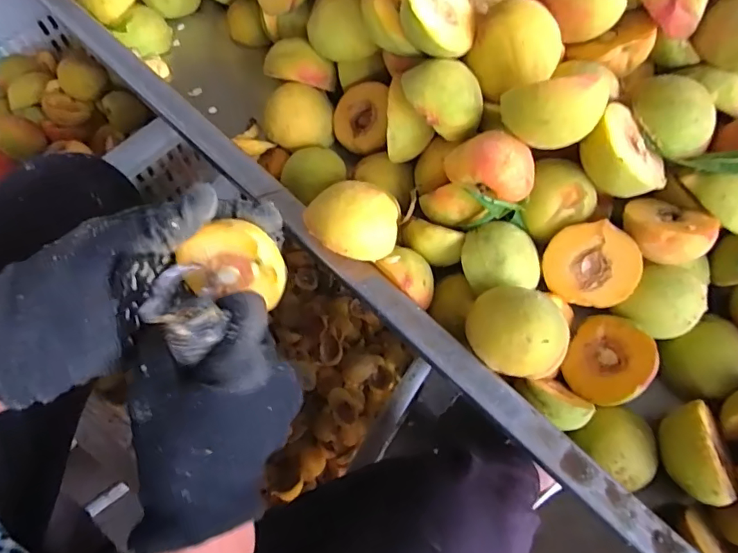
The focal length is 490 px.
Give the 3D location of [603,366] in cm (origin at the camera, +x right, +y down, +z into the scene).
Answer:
(16.2, 6.2, 33.8)

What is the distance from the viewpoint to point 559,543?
74.8 cm

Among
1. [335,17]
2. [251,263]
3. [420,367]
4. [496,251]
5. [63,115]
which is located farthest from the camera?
[63,115]

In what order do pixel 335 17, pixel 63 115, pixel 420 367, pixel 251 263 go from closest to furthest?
1. pixel 251 263
2. pixel 335 17
3. pixel 420 367
4. pixel 63 115

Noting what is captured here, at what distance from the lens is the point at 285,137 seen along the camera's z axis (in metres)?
0.419

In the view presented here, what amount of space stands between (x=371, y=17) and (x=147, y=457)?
0.310 metres

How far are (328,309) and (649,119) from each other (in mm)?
426

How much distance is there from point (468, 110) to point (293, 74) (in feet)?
0.519

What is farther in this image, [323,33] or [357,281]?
[323,33]

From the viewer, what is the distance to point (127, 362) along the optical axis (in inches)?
11.00

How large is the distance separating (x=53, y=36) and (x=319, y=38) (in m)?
0.599

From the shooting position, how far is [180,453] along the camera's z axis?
0.773ft

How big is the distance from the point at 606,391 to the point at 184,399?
268 millimetres

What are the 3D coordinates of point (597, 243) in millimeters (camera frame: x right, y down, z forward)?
(153, -22, 329)

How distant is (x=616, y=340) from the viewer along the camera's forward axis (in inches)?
13.38

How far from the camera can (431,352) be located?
1.045 feet

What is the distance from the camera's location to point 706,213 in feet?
1.077

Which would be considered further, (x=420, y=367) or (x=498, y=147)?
(x=420, y=367)

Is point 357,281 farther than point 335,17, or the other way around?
point 335,17

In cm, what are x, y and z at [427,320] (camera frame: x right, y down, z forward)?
(3.9, 3.0, 32.9)

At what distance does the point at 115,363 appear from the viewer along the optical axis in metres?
0.277

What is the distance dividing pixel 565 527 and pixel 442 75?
0.725m

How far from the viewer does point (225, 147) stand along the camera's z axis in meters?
0.381
